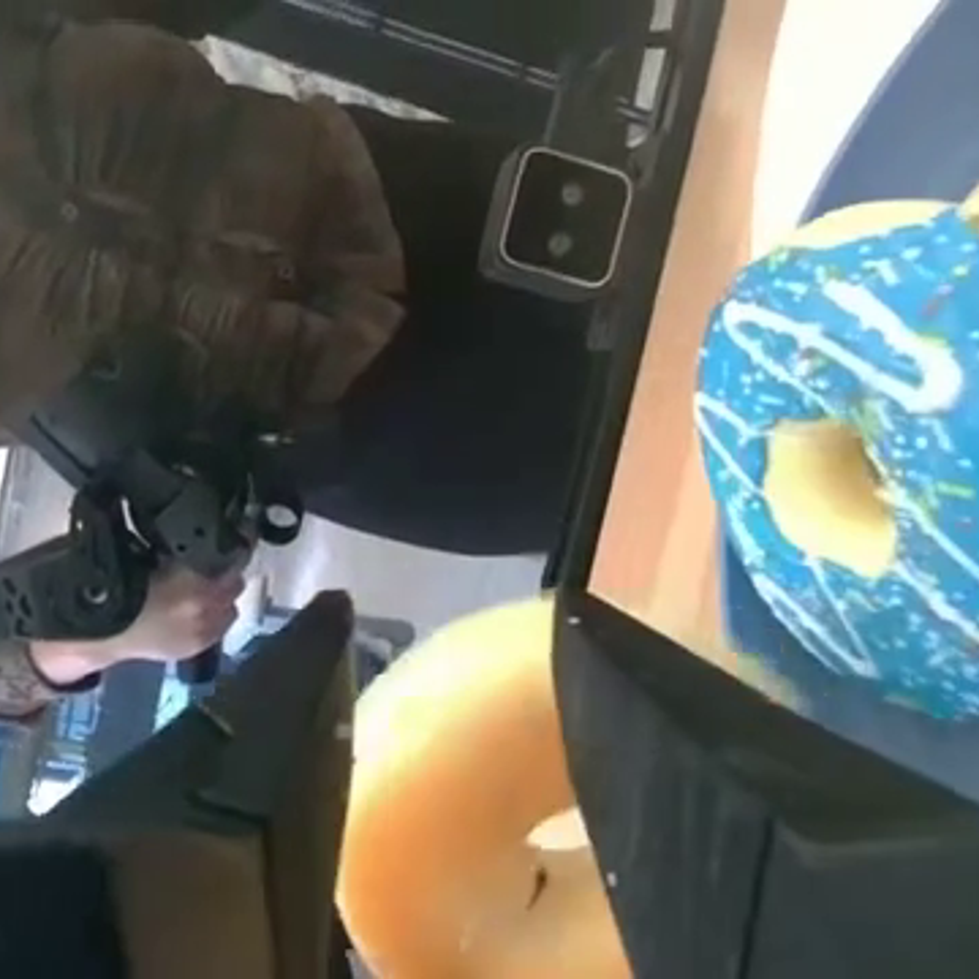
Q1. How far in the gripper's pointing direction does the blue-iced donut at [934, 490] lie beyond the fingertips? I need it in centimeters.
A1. 1.4

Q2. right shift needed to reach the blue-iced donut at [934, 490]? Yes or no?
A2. Yes

